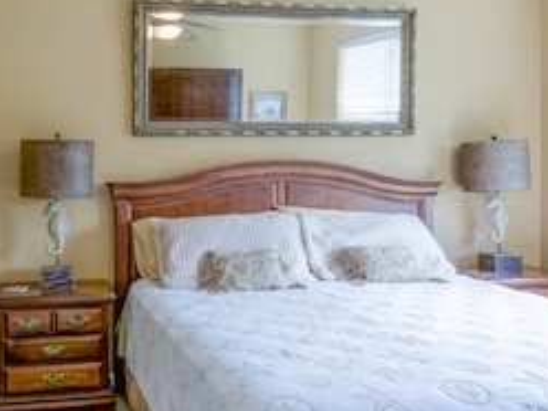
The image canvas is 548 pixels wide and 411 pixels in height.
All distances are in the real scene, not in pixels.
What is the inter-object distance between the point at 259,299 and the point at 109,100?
1.57 metres

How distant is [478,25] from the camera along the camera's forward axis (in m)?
4.66

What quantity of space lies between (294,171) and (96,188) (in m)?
1.18

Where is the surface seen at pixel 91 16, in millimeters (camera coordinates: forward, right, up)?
(3946, -1051, 1084)

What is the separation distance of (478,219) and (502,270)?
46 cm

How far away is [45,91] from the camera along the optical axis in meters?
3.88

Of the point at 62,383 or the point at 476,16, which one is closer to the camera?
the point at 62,383

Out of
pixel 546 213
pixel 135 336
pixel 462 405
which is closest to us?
pixel 462 405

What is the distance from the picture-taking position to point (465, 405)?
6.02ft

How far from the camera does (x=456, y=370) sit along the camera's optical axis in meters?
2.10

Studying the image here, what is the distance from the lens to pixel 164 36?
4046mm

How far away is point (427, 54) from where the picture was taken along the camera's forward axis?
4561mm

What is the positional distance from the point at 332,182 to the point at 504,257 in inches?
44.4

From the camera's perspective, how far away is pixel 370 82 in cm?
444

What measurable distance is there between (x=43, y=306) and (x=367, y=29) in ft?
8.43

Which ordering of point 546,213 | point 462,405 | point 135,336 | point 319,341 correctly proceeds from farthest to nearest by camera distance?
point 546,213 → point 135,336 → point 319,341 → point 462,405

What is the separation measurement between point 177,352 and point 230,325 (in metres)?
0.25

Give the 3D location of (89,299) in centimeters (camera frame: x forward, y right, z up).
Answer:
(345, -93, -47)

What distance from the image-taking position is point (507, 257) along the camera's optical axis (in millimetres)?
4322

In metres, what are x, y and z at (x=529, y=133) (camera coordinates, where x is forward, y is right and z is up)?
(4.76, 1.68, 0.48)

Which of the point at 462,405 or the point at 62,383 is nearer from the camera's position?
the point at 462,405

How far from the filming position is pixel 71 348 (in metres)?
3.48
